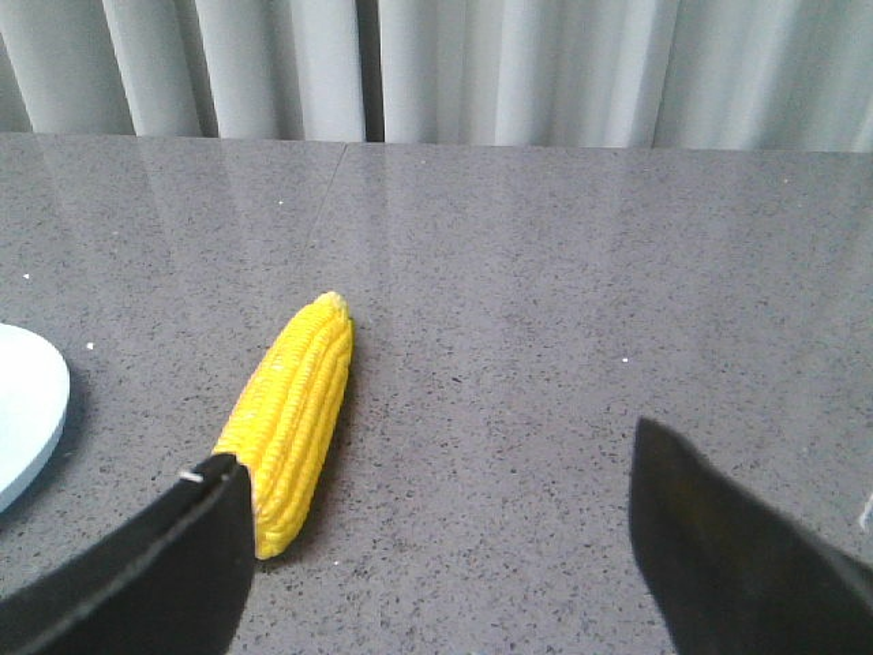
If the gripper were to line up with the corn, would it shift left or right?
In the photo, the corn is found to the left of the gripper.

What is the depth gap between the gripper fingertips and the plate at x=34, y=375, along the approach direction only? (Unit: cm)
Depth-wise, along the approach, the plate lies in front of the fingers by 24.6 centimetres.

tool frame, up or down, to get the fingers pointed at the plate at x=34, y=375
In gripper coordinates, the vertical direction toward the plate at x=34, y=375 is down.

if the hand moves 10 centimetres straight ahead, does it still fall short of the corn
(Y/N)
Y.

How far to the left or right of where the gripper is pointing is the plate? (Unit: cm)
The left/right gap between the gripper fingers and the plate measures 22.9 centimetres left.

